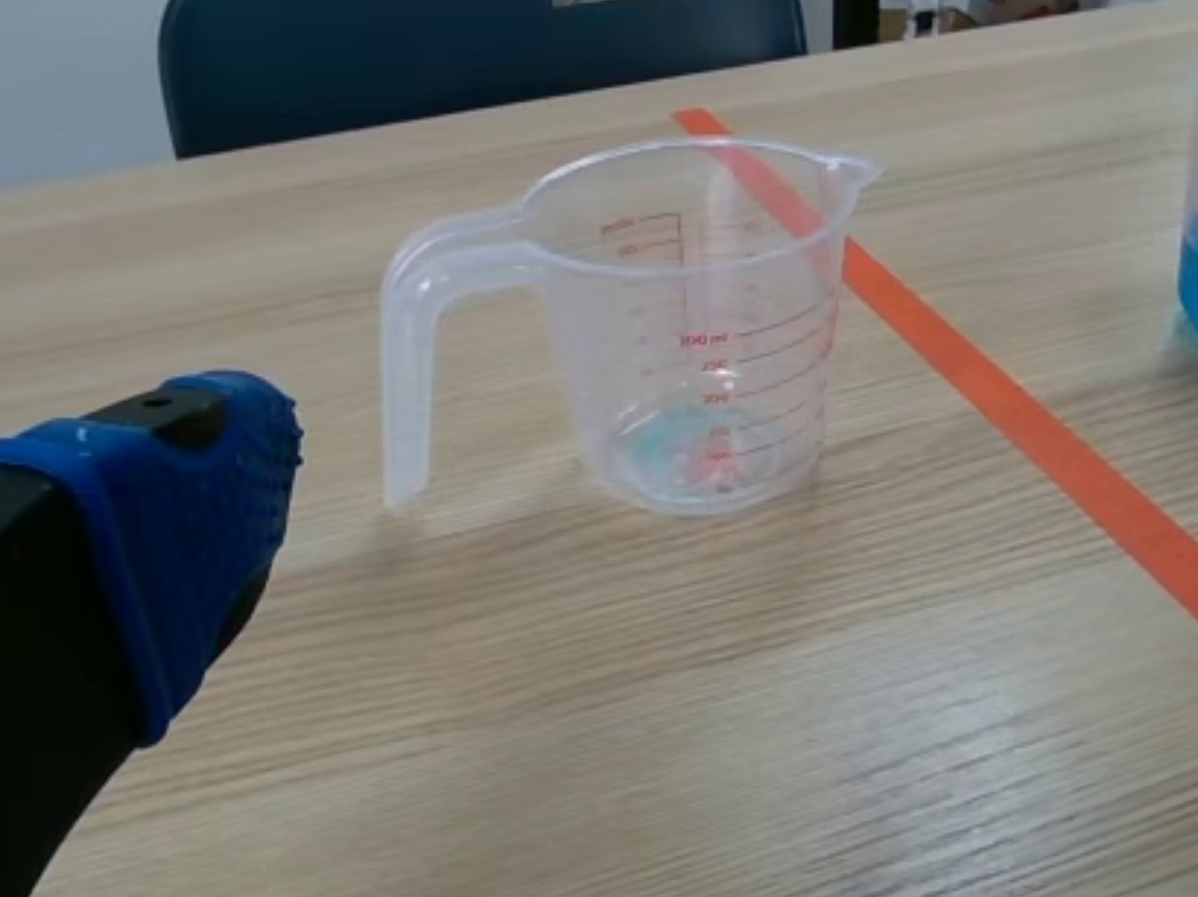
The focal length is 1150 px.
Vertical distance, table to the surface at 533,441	0 mm
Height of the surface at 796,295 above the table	73 mm
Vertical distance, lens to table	207 mm
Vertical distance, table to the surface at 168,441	158 mm
